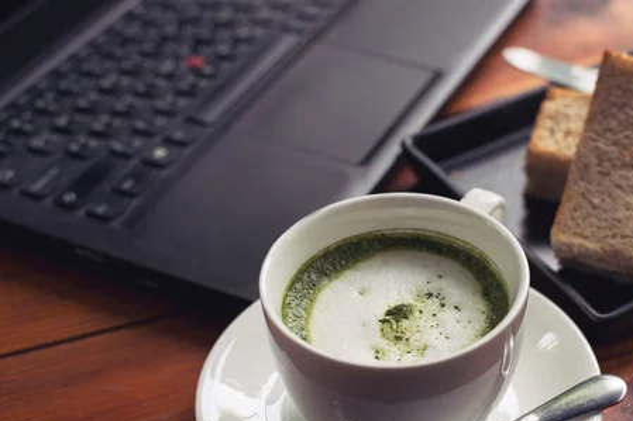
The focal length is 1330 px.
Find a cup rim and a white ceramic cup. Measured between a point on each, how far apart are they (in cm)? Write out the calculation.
Cup rim: at (391, 368), depth ≈ 44.0 cm
White ceramic cup: at (415, 389), depth ≈ 44.7 cm
Offset across the image ≈ 1.1 cm
Depth offset = 44.7 - 44.0 = 0.7 cm
Total distance = √(offset across the image² + depth offset²) = √(1.1² + 0.7²) = 1.3 cm
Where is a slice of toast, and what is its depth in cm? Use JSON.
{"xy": [629, 171], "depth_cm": 60.6}
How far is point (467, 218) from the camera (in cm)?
50.0
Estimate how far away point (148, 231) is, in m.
0.60
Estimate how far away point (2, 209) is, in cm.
61.0
